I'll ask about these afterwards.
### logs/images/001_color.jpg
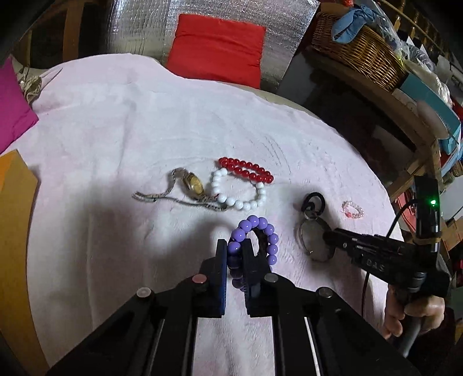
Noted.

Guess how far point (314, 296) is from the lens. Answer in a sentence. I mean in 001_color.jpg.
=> In camera coordinates, point (314, 296) has a depth of 2.6 in.
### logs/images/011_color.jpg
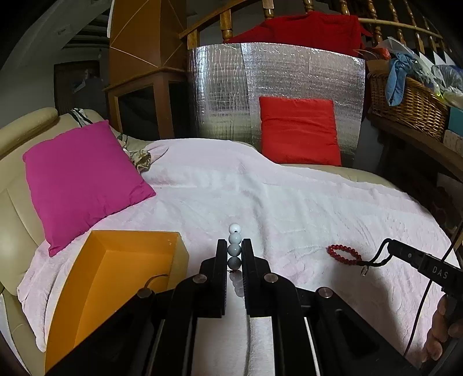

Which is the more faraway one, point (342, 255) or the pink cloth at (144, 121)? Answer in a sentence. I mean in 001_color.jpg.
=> Depth comparison of point (342, 255) and the pink cloth at (144, 121): the farther is the pink cloth at (144, 121).
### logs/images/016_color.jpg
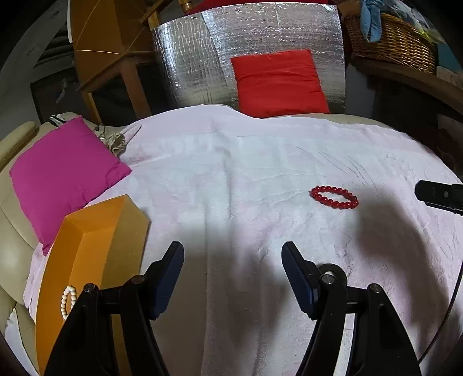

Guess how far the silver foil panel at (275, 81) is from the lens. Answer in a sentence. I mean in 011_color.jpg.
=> Relative to the camera, the silver foil panel at (275, 81) sits at a depth of 31.0 in.
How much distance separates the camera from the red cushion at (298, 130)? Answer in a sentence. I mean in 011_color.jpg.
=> Looking through the camera, the red cushion at (298, 130) is about 29.8 in away.
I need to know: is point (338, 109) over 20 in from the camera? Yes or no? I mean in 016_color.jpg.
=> yes
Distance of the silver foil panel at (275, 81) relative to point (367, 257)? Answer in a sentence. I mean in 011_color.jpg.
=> The estimated distance from the silver foil panel at (275, 81) to point (367, 257) is 36.2 in.
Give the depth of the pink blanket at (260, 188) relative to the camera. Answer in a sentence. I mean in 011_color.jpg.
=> The camera is separated from the pink blanket at (260, 188) by 19.6 in.
